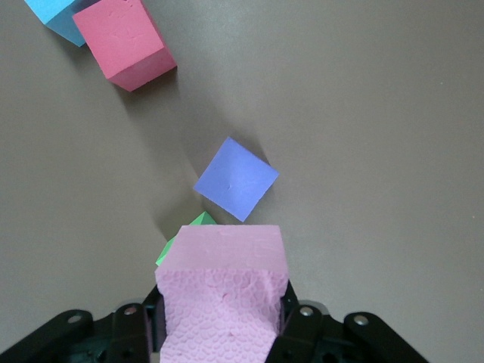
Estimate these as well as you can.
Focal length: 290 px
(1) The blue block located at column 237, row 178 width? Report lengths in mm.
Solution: 58 millimetres
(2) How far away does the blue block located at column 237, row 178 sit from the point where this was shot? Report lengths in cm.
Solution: 27.9 centimetres
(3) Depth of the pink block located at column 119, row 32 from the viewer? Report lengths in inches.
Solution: 10.0 inches
